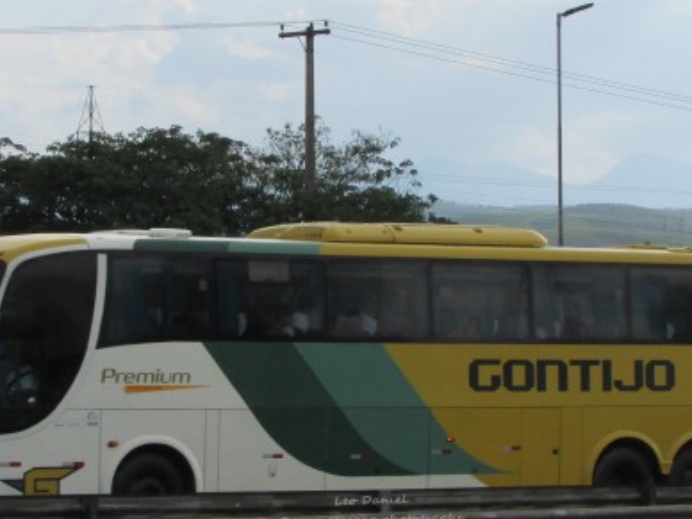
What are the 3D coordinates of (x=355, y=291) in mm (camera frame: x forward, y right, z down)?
(19476, 115, 377)

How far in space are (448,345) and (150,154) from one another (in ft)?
68.8

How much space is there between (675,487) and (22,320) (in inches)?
285

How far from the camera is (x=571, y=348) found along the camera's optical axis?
20.4m

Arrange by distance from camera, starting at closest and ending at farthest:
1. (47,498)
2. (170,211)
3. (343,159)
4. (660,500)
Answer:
1. (47,498)
2. (660,500)
3. (170,211)
4. (343,159)

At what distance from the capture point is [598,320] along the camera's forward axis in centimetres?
2069

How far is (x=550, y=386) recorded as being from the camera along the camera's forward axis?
20321 millimetres

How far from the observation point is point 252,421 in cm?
1883

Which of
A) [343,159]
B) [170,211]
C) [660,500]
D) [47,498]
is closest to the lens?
[47,498]

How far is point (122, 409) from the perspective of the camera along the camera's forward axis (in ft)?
59.4

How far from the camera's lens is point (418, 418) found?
19.6m

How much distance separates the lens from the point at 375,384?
19.4m

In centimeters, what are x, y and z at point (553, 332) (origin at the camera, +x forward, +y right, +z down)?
(2039, 255, 90)

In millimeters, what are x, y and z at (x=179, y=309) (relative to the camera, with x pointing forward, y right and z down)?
(18573, -1870, 560)

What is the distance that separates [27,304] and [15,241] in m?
0.77

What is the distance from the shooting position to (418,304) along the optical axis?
19734 millimetres

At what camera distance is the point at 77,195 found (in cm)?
3856

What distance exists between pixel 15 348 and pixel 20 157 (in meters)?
21.9

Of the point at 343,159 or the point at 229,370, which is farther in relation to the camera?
the point at 343,159

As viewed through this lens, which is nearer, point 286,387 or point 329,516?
point 329,516

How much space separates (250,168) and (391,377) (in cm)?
2336

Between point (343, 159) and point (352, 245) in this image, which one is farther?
point (343, 159)

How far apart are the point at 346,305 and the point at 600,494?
3.84m
